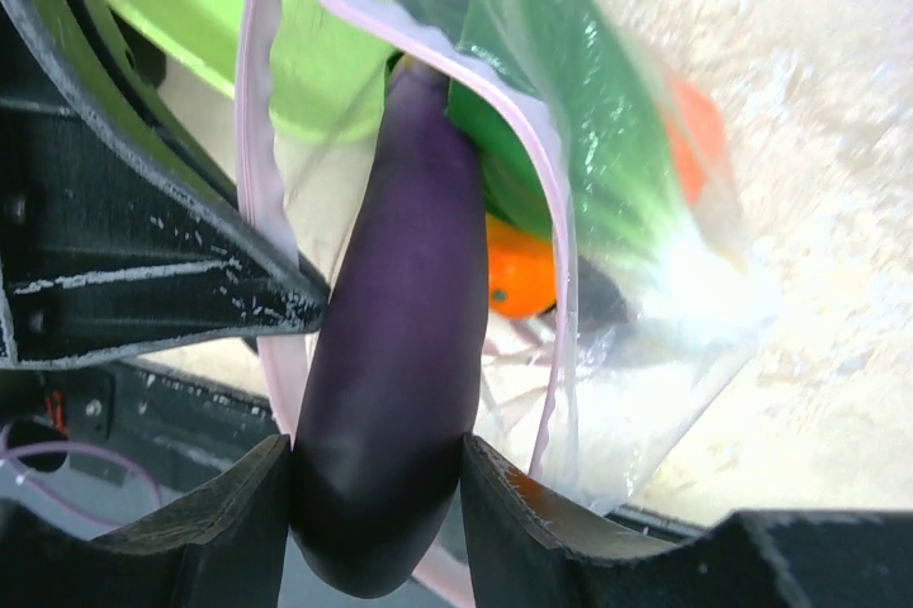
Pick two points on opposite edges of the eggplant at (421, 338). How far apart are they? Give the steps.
Actual size ≈ 4.3 cm
Opposite edges: (326, 314), (479, 354)
Size in the image = sqrt((479 - 326)^2 + (354 - 314)^2) = 158 px
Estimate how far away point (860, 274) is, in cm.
34.5
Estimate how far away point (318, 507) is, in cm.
12.7
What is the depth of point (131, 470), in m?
0.540
